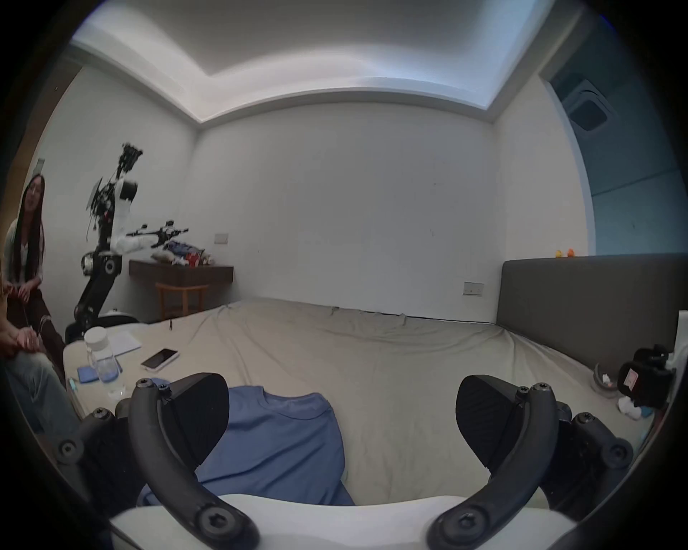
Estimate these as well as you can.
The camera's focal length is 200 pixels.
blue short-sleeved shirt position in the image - (282, 447)
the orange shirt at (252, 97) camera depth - orange shirt not visible
